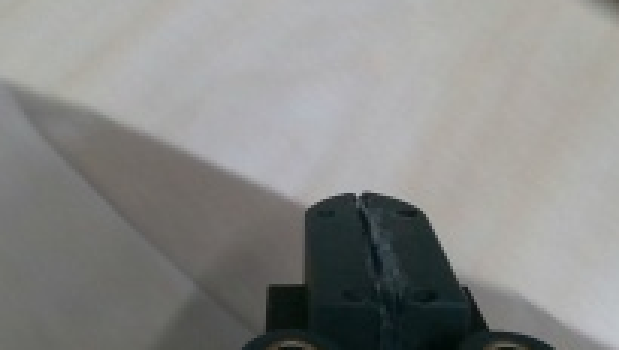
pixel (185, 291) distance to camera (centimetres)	14.1
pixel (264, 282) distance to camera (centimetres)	14.3
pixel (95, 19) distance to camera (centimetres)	17.2
